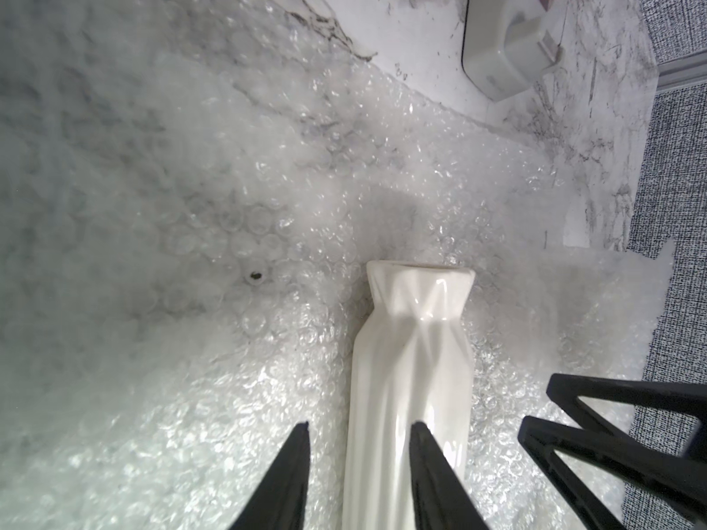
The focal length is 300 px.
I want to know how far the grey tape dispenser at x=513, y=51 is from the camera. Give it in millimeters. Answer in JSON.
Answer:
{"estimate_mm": 175}
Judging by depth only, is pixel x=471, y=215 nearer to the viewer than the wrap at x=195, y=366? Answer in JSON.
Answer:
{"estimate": false}
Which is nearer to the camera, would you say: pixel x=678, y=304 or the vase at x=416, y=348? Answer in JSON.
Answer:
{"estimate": "vase at x=416, y=348"}
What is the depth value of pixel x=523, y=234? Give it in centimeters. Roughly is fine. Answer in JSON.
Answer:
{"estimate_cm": 27}
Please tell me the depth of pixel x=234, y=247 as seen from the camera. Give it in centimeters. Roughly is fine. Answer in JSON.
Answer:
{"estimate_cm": 12}
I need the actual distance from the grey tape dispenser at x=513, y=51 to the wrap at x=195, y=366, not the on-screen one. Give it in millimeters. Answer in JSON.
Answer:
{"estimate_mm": 227}
